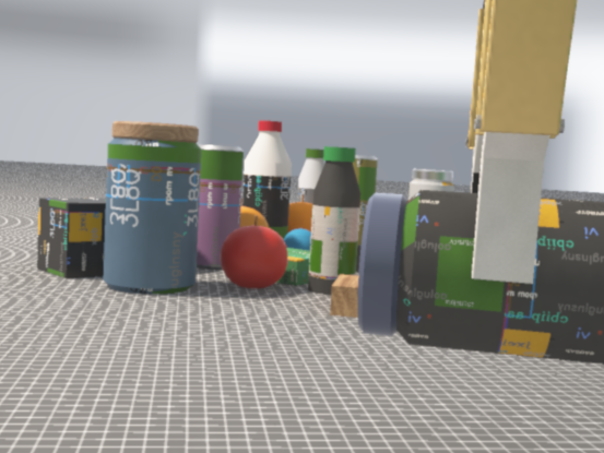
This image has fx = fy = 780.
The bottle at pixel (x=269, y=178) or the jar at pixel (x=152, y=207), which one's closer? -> jar
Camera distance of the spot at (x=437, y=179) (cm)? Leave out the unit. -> 105.9
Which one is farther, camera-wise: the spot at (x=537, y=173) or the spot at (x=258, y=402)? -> spot at (x=258, y=402)
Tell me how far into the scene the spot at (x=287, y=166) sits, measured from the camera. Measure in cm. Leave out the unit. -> 98.8
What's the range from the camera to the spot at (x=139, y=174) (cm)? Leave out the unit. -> 66.4
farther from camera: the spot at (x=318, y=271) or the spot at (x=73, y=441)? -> spot at (x=318, y=271)
